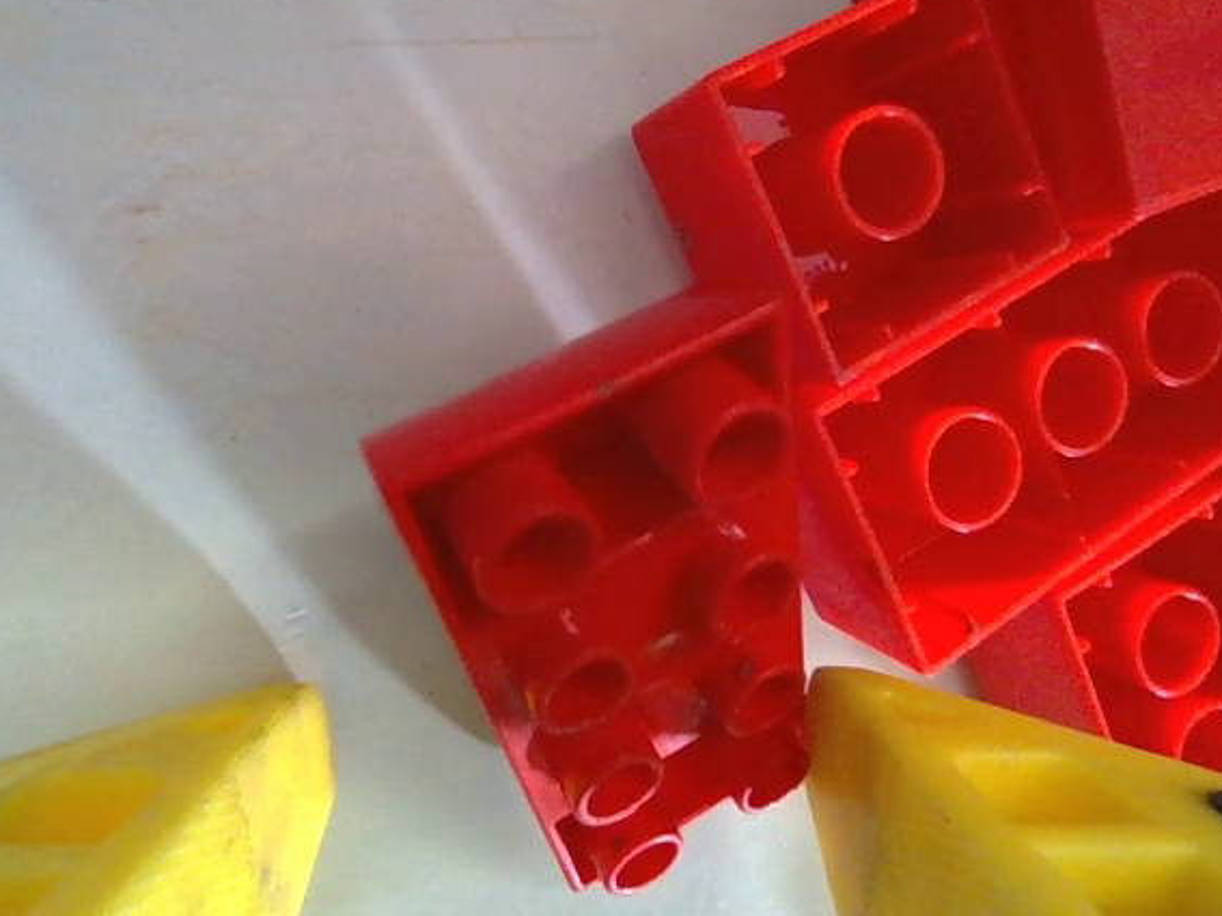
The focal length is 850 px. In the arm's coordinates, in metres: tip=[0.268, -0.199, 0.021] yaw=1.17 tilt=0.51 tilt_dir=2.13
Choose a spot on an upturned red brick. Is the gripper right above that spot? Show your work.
Upturned red brick: pixel (600, 572)
Going straight down, the gripper lands at: (560, 712)
Error right in the picture ≈ -0.004 m
Error up in the picture ≈ 0.021 m
Picture right, in the arm's axes = (cos(yaw), sin(yaw)) = (cos(1.17), sin(1.17)) = (0.390, 0.921)
Picture up, in the arm's axes = (-sin(yaw), cos(yaw)) = (-0.921, 0.390)
Move = error right × picture right + error up × picture up = -0.004 × (0.390, 0.921) + 0.021 × (-0.921, 0.390) = (-0.021, 0.005) m
Goal = tip + move = (0.268, -0.199) + (-0.021, 0.005) = (0.247, -0.194) m
Length of the move = √((-0.021)² + 0.005²) = 0.022 m
Lined up (within 0.02 m)? 0.022 ≥ 0.02, so no
